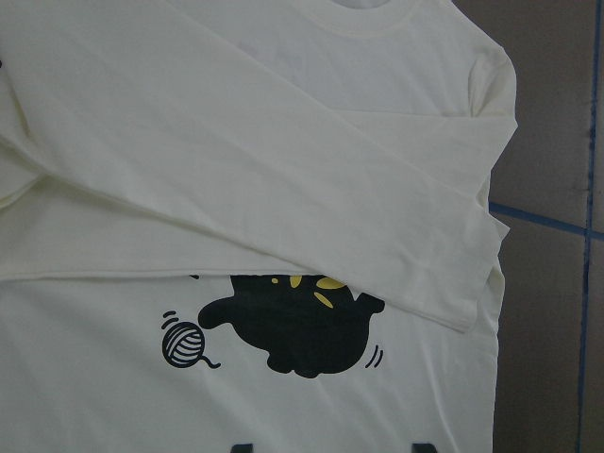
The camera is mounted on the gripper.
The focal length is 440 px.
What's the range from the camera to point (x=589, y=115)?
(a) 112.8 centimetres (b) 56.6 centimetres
(b)
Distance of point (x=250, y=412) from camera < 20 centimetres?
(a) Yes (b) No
(b)
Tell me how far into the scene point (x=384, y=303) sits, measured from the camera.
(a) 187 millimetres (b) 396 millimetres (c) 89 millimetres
(b)
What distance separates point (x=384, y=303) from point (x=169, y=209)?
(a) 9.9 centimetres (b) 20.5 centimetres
(b)
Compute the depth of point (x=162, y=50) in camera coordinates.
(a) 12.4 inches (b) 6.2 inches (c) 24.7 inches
(a)
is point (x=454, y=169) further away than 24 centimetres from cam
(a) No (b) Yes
(b)
